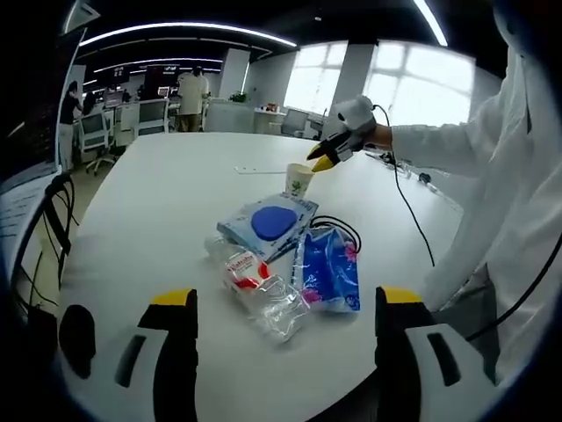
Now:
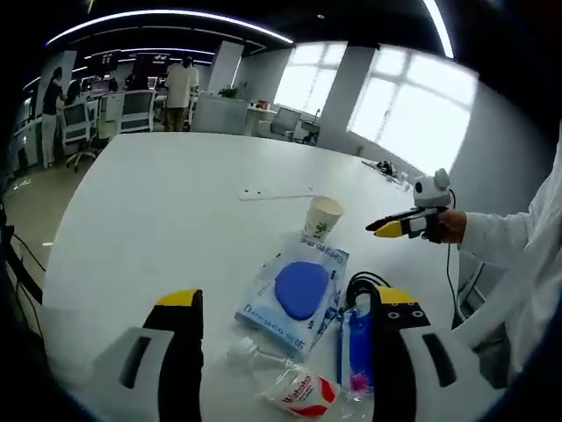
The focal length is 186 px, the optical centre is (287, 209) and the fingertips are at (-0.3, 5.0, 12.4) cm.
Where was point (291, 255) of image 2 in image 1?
[269, 202]
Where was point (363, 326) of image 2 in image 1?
[318, 250]
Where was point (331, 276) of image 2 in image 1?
[299, 218]
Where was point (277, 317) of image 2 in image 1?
[248, 235]
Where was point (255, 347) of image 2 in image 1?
[221, 238]
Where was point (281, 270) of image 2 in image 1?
[259, 209]
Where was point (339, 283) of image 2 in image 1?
[305, 222]
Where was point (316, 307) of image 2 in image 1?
[281, 234]
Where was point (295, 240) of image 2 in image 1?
[275, 195]
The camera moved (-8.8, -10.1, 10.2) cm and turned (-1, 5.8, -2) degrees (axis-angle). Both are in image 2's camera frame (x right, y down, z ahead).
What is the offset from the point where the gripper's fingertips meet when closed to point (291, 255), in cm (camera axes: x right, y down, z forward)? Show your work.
In image 1: (269, 202)
Lens distortion: small
Corrected for the turn = (269, 202) rotated by (1, -5.8, 2) degrees = (250, 198)
Disparity in y = 198 - 255 = -57 px
Pixels from centre = 198 - 209 = -11 px
Depth = (focal length * move down - pixels from centre * move ahead) / disparity = (186 * (-10.1) - (-11) * 10.2) / (-57) = (-1878.6 - (-112.2)) / (-57) = -1766.4 / (-57) = 31.0 cm
Right of the camera: about 0.8 cm
Down from the camera: about 7.9 cm
Offset = (right, down, depth) - fingertips = (0.8, 7.9, 31.0) - (-0.3, 5.0, 12.4) = (1.1, 2.9, 18.6) cm
Is that point where the fingertips would close? no
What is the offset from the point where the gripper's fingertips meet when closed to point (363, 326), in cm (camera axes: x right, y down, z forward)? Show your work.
In image 1: (318, 250)
Lens distortion: too large to triangulate
Depth by eye: about 19.8 cm
Right of the camera: about 10.2 cm
Down from the camera: about 15.8 cm
Offset = (right, down, depth) - fingertips = (10.2, 15.8, 19.8) - (-0.3, 5.0, 12.4) = (10.5, 10.8, 7.4) cm
Is that point where the fingertips would close? no
